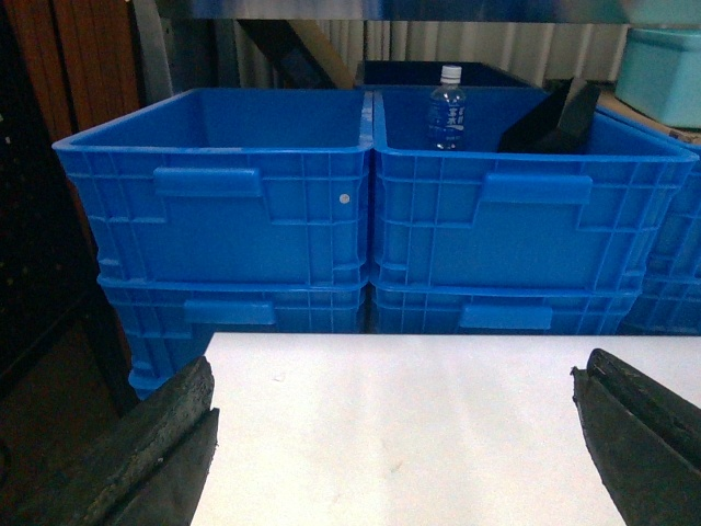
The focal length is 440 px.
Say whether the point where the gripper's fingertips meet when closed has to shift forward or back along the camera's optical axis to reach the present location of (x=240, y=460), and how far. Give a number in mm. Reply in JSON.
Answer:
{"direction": "forward", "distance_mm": 266}

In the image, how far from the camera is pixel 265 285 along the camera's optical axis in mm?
496

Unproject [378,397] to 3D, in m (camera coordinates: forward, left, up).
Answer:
(0.429, -0.018, -0.121)

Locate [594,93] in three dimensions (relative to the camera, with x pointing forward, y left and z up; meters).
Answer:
(0.612, -0.325, 0.250)

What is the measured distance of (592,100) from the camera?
0.608 m

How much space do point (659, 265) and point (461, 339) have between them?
0.840ft

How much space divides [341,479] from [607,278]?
14.16 inches

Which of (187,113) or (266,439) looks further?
(187,113)

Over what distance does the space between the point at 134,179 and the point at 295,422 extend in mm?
282

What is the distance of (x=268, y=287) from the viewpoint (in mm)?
493

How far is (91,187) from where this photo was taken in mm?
439

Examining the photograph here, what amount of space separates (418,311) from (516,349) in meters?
0.115

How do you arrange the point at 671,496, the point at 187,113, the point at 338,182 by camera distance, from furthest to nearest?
the point at 187,113
the point at 338,182
the point at 671,496

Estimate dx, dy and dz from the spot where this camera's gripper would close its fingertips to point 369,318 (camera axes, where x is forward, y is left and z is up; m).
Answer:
(0.453, -0.003, -0.034)

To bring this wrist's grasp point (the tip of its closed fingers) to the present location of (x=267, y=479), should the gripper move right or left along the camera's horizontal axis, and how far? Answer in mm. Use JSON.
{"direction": "left", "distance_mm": 82}

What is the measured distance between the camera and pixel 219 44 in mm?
1010

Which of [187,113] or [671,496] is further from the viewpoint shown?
[187,113]

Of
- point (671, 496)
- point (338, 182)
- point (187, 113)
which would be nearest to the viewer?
point (671, 496)

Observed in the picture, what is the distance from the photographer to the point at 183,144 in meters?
0.705

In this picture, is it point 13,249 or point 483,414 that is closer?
point 483,414

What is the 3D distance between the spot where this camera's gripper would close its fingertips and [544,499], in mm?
312

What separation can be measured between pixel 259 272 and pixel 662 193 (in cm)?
42.4

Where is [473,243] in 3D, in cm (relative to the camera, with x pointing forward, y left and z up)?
(47.2, -12.1, 3.1)

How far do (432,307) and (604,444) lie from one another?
421 millimetres

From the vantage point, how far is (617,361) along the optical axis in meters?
0.093

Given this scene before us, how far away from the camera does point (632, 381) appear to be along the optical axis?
0.086 meters

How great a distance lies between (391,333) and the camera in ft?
1.774
